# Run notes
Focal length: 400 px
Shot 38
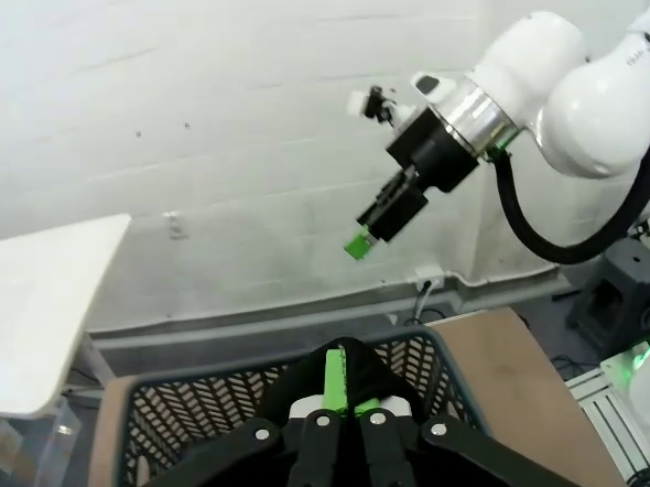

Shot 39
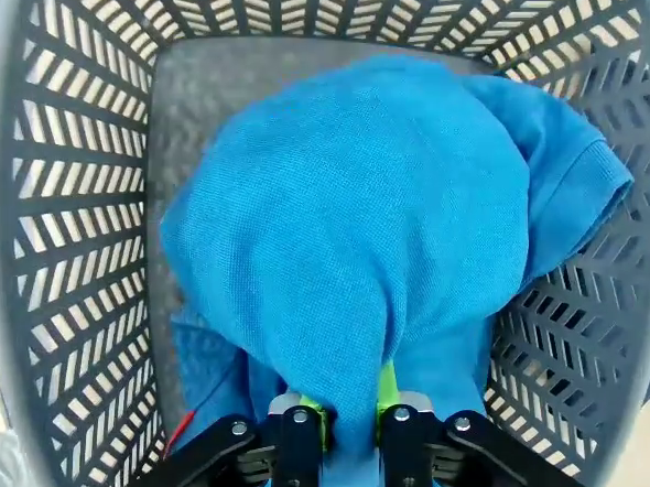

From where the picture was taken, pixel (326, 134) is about 11.2 centimeters away.
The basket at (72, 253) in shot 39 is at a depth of 13.0 centimeters.
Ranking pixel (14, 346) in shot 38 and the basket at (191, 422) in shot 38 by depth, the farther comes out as pixel (14, 346) in shot 38.
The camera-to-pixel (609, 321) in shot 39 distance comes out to 13.0 centimeters.
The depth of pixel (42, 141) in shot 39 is 10.4 centimeters.
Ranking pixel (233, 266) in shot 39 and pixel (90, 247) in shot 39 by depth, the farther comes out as pixel (90, 247) in shot 39.
